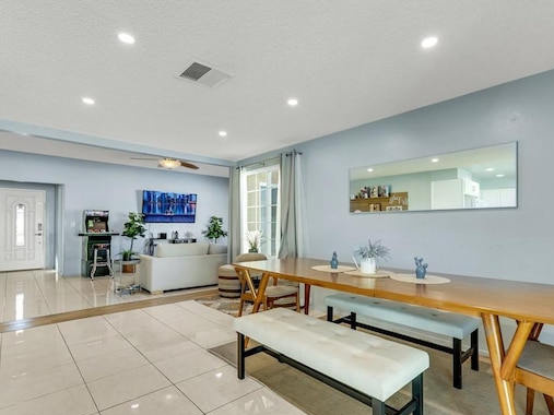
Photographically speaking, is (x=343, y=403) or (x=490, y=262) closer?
(x=343, y=403)

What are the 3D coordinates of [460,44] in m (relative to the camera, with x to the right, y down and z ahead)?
(1.34, -1.19, 2.24)

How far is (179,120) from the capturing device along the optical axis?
3976 mm

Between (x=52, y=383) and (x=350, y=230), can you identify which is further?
(x=350, y=230)

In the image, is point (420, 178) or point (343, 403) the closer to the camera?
point (343, 403)

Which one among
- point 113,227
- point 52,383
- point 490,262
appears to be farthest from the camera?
point 113,227

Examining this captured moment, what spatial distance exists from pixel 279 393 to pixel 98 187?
7031 millimetres

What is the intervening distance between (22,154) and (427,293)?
7983 mm

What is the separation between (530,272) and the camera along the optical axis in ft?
8.63

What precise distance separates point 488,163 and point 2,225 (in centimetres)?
956

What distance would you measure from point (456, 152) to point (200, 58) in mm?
2614

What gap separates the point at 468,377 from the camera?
95.7 inches

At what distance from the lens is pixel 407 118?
3.57 metres

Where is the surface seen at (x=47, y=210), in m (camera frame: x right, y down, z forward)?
(-5.76, 0.08, 7.70)

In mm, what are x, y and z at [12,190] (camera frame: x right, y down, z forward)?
(-6297, -390, 7327)

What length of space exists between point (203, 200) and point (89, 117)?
5.54m

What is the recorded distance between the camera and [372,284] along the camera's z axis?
2.13 metres

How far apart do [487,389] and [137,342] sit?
314cm

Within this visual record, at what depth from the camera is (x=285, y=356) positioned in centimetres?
210

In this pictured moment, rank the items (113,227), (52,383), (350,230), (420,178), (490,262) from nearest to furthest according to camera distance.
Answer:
(52,383)
(490,262)
(420,178)
(350,230)
(113,227)

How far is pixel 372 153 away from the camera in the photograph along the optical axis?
393cm

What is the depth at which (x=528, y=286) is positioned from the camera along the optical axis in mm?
2047

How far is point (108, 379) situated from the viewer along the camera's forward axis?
92.8 inches
